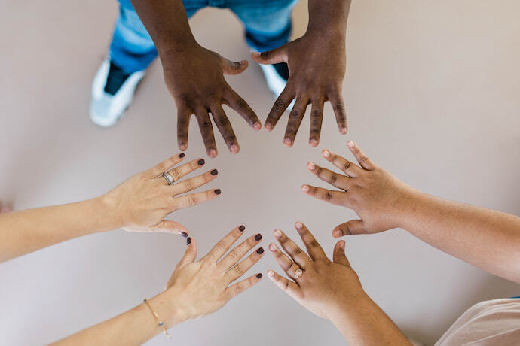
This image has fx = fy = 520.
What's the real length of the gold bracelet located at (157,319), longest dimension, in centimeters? 8.8 centimeters or so.
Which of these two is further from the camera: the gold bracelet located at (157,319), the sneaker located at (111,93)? Farther: the sneaker
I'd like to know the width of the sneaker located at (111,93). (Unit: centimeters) Close to 10.2 centimeters.
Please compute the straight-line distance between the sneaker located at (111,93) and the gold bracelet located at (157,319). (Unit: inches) I'd say 22.8 inches.
